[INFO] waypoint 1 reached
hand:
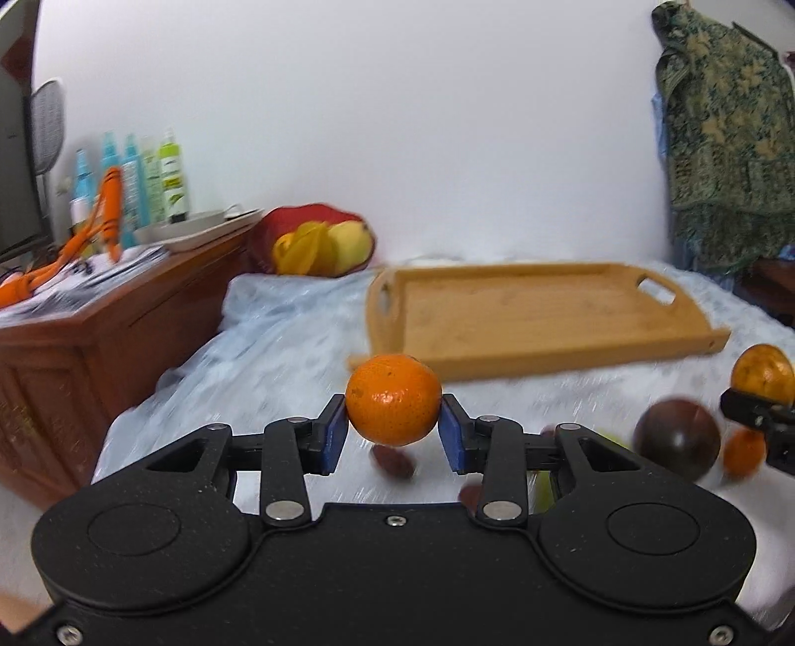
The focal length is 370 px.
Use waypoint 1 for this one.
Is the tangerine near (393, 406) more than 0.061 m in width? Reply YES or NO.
NO
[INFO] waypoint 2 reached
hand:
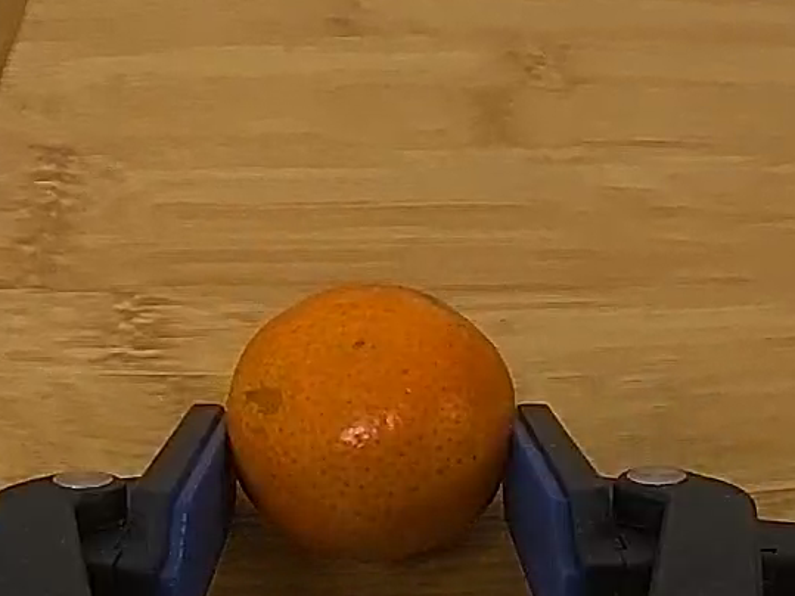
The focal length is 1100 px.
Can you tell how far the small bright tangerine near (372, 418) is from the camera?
0.133 m
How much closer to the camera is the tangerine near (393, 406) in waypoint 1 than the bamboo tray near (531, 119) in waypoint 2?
0.126 m
